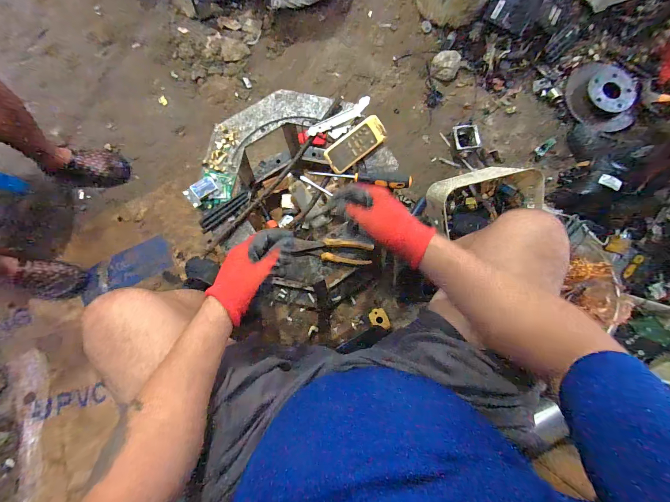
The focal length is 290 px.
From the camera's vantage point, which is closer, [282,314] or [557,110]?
[282,314]

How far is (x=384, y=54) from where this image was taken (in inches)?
40.43

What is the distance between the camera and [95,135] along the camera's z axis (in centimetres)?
98.6

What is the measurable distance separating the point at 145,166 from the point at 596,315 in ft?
4.36

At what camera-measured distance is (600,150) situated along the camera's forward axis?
0.89 metres

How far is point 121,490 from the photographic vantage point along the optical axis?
290 millimetres

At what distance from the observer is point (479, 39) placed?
0.99 meters

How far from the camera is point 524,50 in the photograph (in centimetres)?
98.6

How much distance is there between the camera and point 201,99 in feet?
3.42

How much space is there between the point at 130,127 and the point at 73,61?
326 mm

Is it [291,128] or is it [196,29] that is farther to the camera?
[196,29]

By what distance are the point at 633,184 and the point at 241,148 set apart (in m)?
1.04

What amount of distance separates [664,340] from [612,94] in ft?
2.46

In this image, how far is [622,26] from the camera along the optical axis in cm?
100.3

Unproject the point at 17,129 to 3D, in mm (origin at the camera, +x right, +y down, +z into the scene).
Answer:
(-775, -297, 719)

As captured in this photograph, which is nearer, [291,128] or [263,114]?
[263,114]

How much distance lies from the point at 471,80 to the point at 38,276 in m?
1.47

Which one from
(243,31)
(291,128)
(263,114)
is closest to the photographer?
(263,114)

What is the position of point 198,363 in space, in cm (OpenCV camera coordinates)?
(-16.7, 13.8, 36.2)

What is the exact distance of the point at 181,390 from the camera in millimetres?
345

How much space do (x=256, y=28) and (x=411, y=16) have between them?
565 millimetres

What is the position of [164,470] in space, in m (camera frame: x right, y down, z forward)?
(-0.185, 0.239, 0.320)

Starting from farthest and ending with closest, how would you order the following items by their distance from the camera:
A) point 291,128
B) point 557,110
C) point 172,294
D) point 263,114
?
point 557,110 > point 291,128 > point 263,114 > point 172,294
